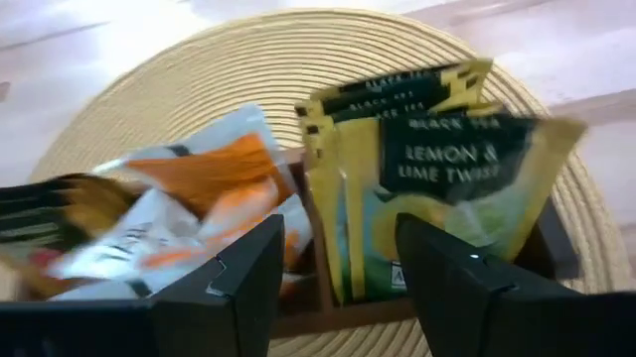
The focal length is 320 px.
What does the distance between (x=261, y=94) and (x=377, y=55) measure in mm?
86

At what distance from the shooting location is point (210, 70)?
24.7cm

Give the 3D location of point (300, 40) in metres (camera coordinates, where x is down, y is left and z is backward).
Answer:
(-0.104, 0.012, -0.244)

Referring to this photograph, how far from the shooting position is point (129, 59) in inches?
10.66

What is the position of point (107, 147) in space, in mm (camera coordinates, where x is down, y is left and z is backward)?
(-23, 153, -235)

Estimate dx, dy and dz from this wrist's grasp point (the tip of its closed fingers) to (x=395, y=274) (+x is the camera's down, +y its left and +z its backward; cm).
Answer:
(1.6, -1.7, -0.5)

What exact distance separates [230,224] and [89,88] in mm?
217

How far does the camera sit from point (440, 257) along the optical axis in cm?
7.8

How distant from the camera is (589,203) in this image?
0.165 metres

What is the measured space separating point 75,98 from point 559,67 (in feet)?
1.172

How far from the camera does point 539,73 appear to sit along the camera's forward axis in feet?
0.665

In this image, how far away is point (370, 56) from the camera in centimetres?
22.8

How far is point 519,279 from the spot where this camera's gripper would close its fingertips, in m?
0.054

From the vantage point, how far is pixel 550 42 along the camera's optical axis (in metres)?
0.211

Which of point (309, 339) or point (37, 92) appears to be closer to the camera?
point (309, 339)

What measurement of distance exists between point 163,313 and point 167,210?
116 millimetres

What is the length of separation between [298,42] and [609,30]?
0.206 m

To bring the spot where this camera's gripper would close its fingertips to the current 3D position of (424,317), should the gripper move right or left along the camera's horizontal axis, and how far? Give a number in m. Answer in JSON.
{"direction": "right", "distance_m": 0.019}

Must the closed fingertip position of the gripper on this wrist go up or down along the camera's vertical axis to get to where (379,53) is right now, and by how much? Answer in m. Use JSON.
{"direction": "up", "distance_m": 0.107}

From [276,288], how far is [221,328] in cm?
4.3

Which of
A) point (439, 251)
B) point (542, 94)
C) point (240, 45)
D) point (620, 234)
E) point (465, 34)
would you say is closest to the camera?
point (439, 251)

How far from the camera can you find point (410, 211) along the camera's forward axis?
0.107 m

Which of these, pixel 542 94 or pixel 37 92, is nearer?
pixel 542 94

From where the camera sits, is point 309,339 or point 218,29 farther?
point 218,29

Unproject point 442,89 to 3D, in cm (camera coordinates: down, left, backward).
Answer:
(-3.1, -4.5, -11.4)

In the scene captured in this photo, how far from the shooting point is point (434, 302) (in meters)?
0.081

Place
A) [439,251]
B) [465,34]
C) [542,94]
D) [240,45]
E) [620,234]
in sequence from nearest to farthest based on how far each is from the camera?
[439,251] < [620,234] < [542,94] < [465,34] < [240,45]
